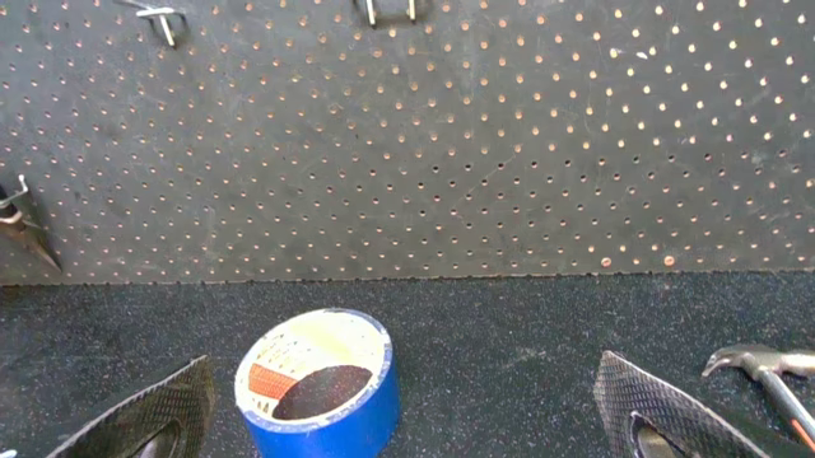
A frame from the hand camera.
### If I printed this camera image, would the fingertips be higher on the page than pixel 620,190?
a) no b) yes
a)

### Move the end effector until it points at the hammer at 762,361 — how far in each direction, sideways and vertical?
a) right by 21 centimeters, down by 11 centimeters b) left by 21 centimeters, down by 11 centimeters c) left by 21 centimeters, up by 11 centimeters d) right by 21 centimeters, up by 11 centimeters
a)

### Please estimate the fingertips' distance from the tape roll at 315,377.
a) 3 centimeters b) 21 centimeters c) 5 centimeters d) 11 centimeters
b)

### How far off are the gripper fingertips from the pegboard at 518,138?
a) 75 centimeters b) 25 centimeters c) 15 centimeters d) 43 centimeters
b)

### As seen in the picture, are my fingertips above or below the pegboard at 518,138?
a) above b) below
b)

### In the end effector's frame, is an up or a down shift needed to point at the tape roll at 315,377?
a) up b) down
b)

